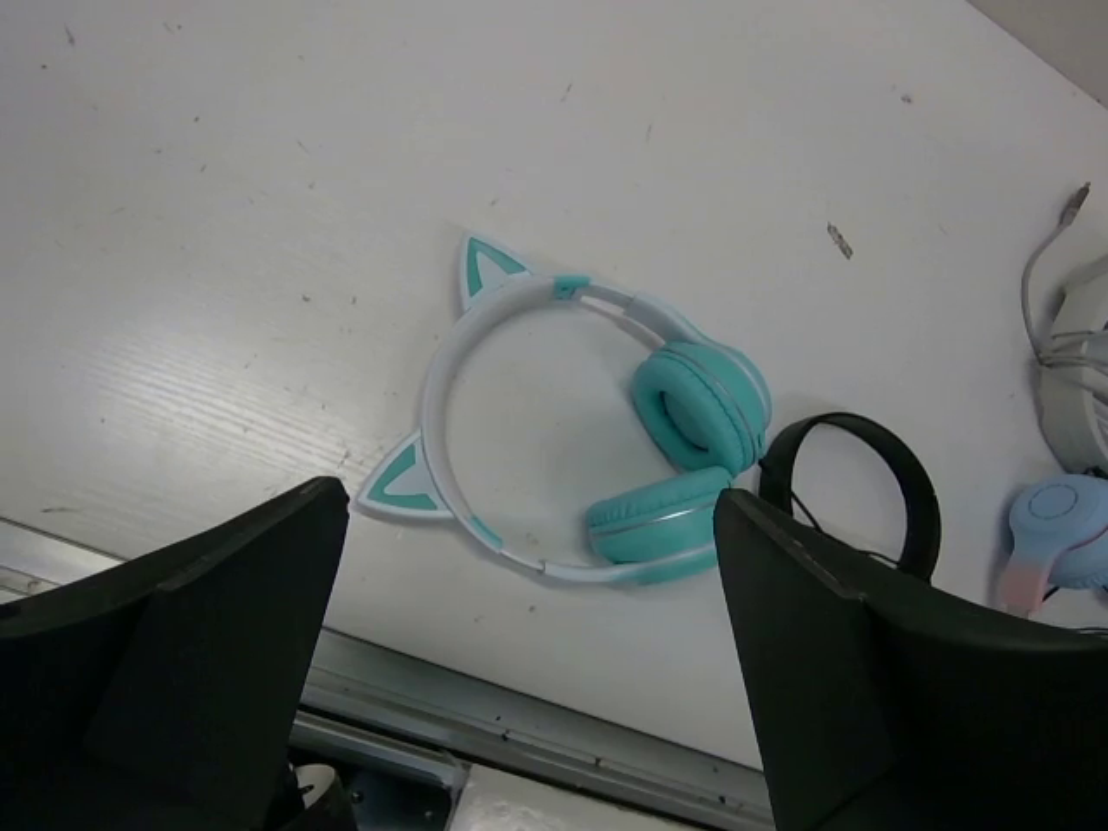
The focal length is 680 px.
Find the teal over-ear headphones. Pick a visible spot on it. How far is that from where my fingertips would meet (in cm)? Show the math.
Where the fingertips would meet: pixel (526, 498), depth ≈ 14.9 cm
Teal over-ear headphones: pixel (698, 390), depth ≈ 37.5 cm
Ahead = object depth - fingertip depth = 37.5 - 14.9 = 22.6 cm
Right of the fingertips ≈ 8.6 cm
Down from the fingertips ≈ -3.4 cm
Straight-line distance = √(ahead² + right² + down²) = √(22.6² + 8.6² + (-3.4)²) = 24.4 cm
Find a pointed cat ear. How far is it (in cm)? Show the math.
Position in the image: (399, 489)
Edge pixels: (359, 504), (430, 476)
Span in pixels = √((430 - 359)² + (504 - 476)²) = 76 px
Actual span ≈ 3.9 cm
Distance from the camera = focal length · actual span / span in pixels = 680 · 3.9 / 76 = 34.9 cm
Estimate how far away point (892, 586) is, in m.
0.09
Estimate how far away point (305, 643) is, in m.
0.13
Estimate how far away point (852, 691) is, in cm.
8.1
